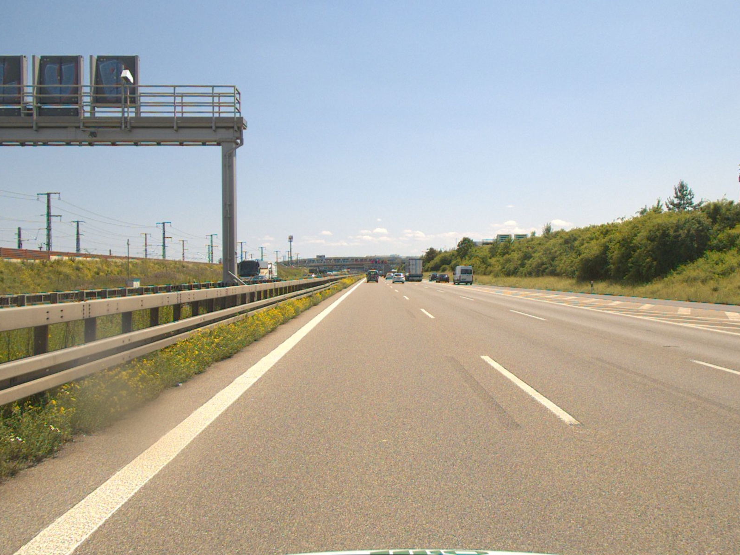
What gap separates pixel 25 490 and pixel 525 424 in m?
4.53

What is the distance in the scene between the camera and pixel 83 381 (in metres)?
7.62

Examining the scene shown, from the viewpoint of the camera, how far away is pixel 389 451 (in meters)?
6.30

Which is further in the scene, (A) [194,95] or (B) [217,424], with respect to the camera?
(A) [194,95]

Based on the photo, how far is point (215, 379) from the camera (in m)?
10.4

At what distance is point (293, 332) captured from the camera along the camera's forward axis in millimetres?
17958

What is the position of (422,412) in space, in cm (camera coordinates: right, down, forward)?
(56, 139, 805)

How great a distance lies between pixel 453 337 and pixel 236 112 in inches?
461

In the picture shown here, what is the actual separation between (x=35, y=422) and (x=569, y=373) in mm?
7580

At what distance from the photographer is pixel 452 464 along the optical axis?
591 cm

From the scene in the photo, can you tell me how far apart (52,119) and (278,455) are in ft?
70.6

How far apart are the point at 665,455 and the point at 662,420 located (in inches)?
60.4

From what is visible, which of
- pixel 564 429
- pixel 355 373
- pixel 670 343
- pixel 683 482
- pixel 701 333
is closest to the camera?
pixel 683 482

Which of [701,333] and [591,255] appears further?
[591,255]

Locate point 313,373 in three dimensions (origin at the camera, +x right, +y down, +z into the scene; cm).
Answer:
(-84, 135, 1114)

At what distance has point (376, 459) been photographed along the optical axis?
604cm

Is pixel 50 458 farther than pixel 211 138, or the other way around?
pixel 211 138

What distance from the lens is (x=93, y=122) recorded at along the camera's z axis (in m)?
24.4

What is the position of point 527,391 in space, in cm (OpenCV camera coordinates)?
(200, 138, 948)

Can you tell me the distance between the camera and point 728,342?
50.2 feet

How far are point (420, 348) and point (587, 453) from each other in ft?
28.1

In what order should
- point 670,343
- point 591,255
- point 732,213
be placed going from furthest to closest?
point 591,255 → point 732,213 → point 670,343

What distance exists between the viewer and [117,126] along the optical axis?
81.0 feet
